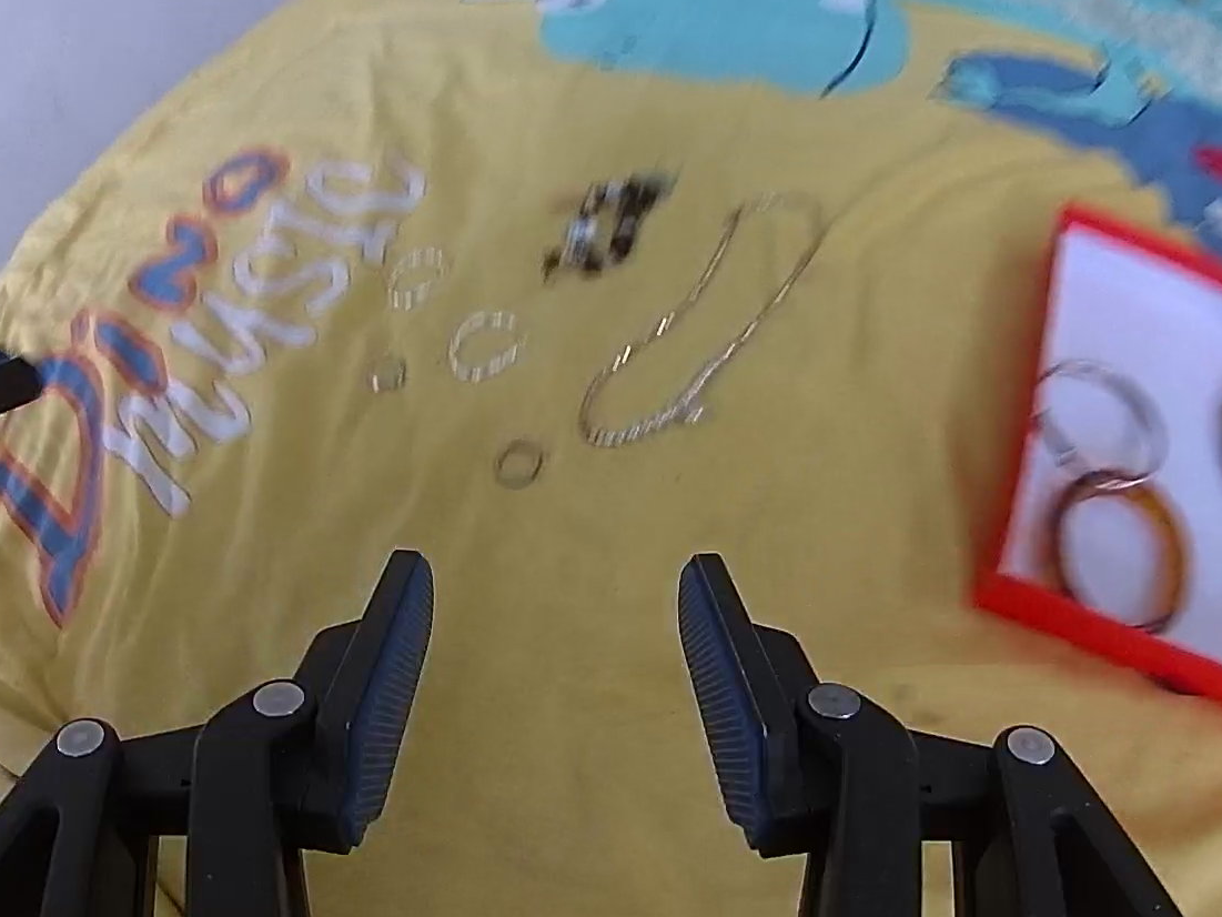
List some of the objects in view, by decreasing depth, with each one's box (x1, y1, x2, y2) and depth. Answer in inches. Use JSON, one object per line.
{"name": "silver jewelry piece", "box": [387, 246, 448, 312], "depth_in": 15.0}
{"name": "silver jewelry piece", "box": [368, 355, 406, 395], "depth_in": 13.6}
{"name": "gold ring", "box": [493, 439, 546, 491], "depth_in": 11.7}

